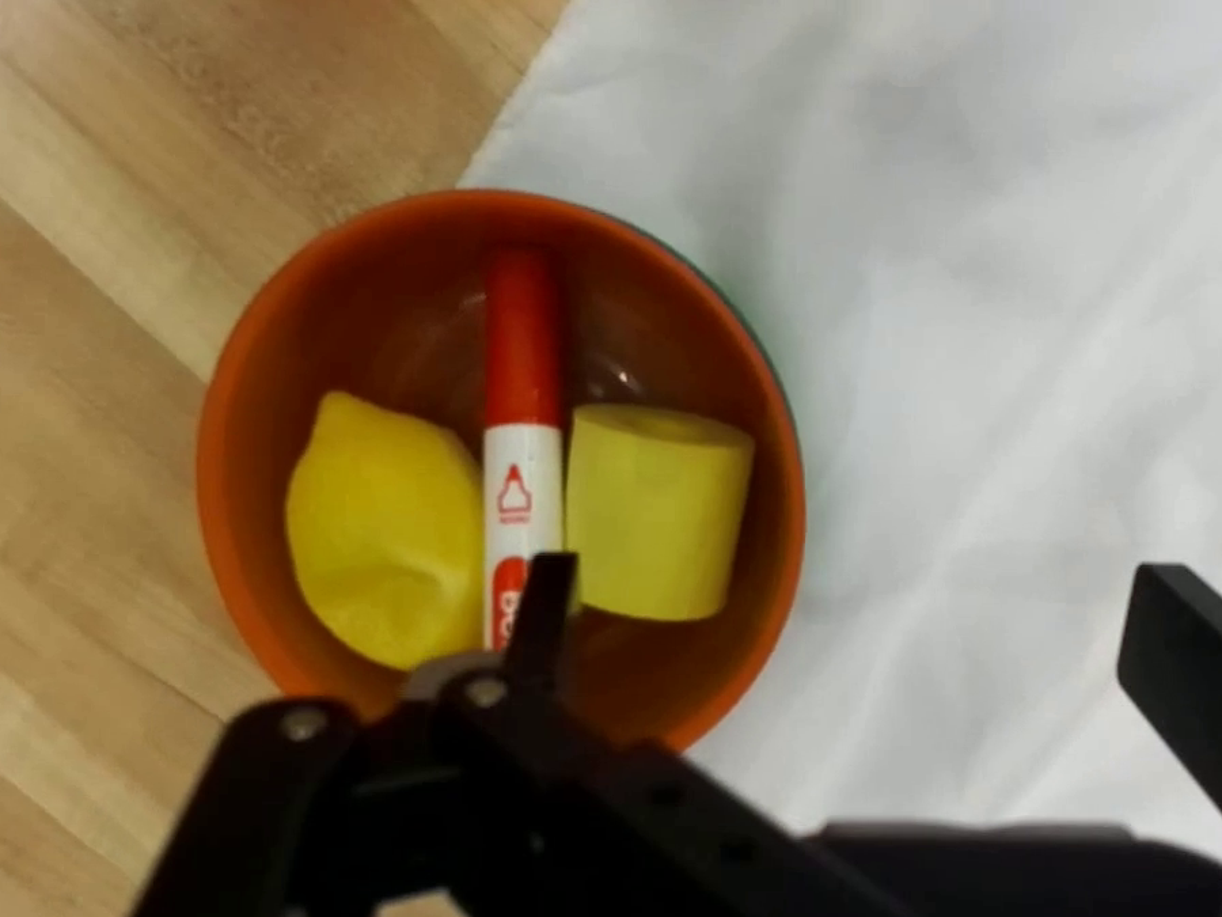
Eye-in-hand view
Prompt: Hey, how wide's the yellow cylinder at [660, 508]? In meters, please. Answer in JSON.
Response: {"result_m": 0.035}

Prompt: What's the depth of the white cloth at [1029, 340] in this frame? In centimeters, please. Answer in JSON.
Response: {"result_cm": 23.7}

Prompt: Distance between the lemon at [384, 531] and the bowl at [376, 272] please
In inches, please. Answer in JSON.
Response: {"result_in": 2.1}

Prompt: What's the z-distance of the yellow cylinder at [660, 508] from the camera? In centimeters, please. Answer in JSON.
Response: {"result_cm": 19.5}

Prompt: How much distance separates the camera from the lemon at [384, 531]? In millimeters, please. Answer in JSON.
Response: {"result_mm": 199}

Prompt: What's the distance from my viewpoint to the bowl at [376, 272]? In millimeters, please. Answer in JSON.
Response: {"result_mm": 203}

